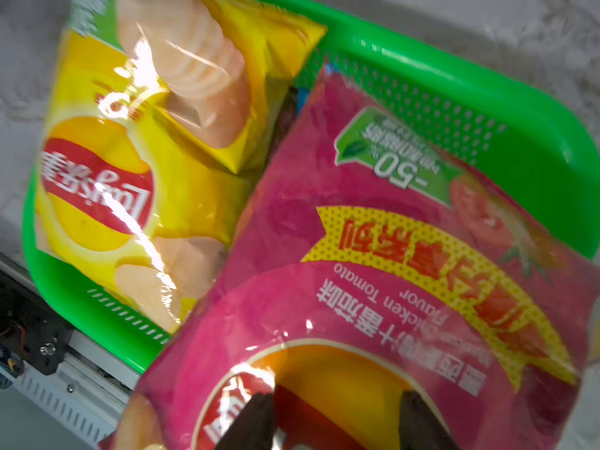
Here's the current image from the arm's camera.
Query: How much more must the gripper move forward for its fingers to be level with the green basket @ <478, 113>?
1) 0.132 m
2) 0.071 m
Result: 1) 0.132 m
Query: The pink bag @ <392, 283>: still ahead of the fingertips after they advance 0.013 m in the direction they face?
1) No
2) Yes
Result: 2) Yes
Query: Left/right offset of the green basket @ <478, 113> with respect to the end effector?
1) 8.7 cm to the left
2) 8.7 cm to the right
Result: 2) 8.7 cm to the right
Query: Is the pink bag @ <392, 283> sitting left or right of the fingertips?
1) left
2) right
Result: 2) right
